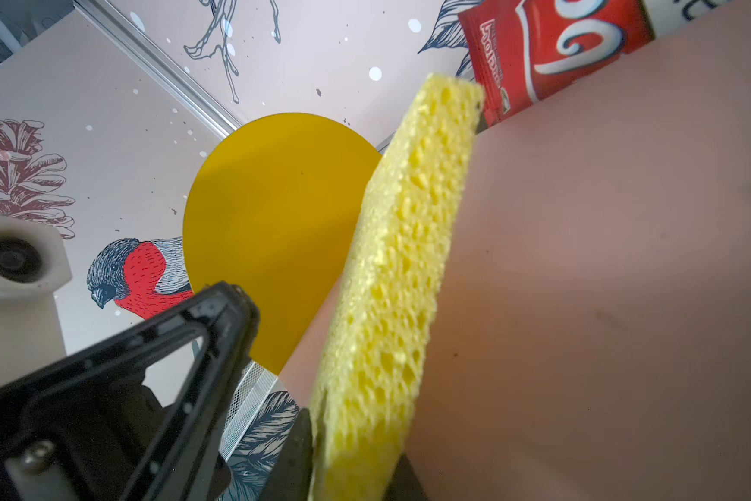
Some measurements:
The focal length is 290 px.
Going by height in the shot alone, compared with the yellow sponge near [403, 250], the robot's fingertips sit lower.
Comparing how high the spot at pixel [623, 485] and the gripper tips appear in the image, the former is lower.
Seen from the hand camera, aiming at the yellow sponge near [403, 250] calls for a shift up.
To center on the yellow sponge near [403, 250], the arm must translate right.
